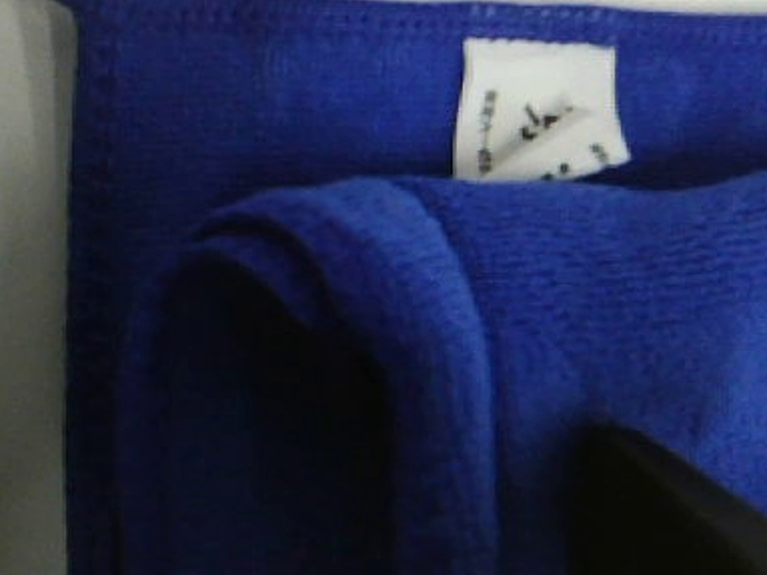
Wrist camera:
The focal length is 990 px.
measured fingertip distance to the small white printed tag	70 mm
